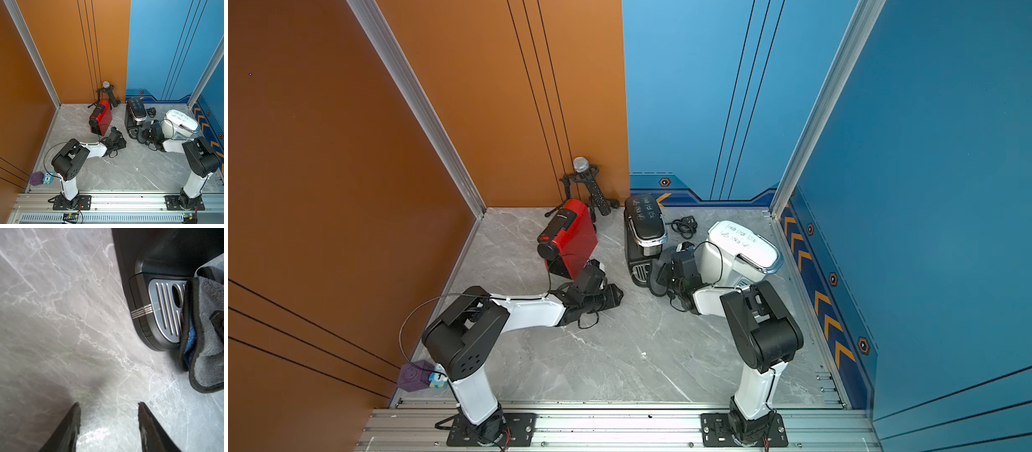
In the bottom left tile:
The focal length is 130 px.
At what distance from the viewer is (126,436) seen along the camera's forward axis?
12.7 centimetres

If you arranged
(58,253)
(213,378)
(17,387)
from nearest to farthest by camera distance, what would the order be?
1. (17,387)
2. (58,253)
3. (213,378)

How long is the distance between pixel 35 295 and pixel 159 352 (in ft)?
0.483

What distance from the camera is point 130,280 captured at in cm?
13.3

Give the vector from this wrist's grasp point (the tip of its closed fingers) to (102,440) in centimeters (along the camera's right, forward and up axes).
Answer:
(-0.7, 1.7, -3.5)

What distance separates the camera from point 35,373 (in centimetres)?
9.1

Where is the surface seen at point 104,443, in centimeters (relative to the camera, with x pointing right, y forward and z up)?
(-0.7, 11.4, -8.7)

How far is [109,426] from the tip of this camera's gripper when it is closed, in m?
0.034

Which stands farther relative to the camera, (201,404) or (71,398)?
(201,404)

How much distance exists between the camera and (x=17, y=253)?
0.297 feet

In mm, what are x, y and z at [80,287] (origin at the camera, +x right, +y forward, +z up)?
(-29, 114, 45)

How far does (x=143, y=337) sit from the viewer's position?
14.3 centimetres

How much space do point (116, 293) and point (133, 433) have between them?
139mm

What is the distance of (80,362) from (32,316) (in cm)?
5.0

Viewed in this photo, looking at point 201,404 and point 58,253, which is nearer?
point 58,253

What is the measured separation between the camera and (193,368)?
0.157 m

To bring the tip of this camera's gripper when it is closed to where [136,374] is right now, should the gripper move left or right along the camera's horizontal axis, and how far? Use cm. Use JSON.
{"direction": "right", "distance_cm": 2.8}

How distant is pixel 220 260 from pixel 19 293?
0.460 meters

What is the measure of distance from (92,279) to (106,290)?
0.017 metres

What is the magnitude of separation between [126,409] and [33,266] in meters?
0.146

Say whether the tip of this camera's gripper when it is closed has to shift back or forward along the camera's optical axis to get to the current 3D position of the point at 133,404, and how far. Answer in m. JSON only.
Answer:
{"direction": "forward", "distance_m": 0.039}

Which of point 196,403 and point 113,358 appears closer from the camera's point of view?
point 113,358

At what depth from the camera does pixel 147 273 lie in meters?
0.129

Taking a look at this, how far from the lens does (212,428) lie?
0.218 meters

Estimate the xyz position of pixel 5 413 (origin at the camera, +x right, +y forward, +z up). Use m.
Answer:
(-0.068, 0.080, -0.044)

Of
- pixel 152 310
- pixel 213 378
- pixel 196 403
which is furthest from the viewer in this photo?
pixel 196 403

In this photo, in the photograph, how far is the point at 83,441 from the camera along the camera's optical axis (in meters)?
0.104
